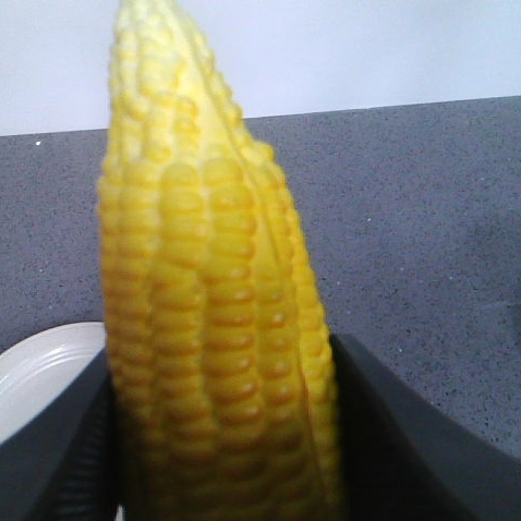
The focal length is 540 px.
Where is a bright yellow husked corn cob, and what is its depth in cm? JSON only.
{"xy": [220, 349], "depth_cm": 9.0}
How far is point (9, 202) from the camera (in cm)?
59.0
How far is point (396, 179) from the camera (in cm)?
61.6
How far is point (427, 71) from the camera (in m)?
0.67
